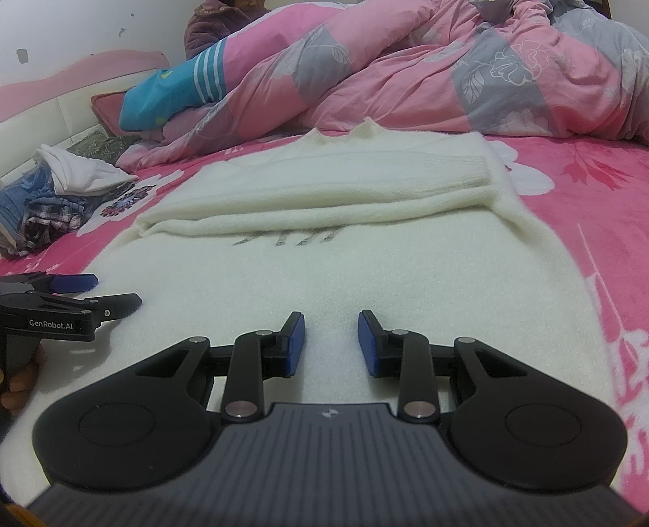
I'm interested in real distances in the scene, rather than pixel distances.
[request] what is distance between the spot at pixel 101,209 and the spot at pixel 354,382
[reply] Around 66.9 cm
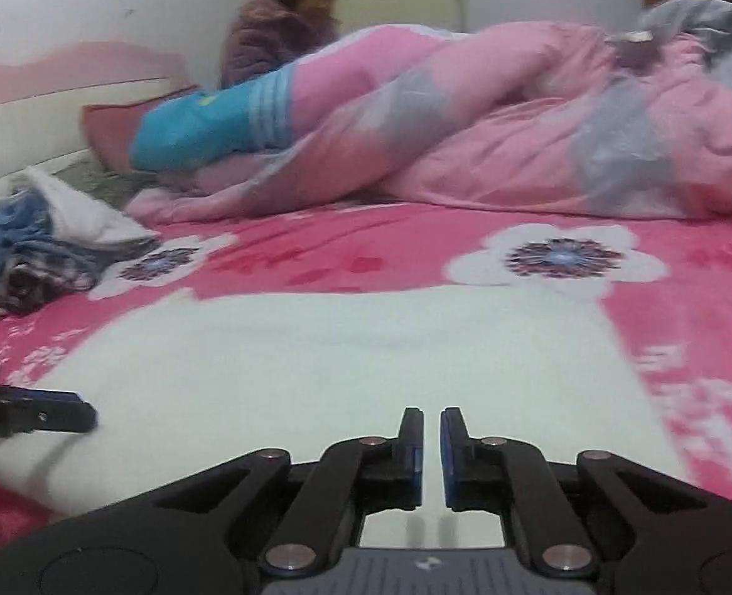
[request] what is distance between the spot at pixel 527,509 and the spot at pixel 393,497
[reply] Around 3.0 cm
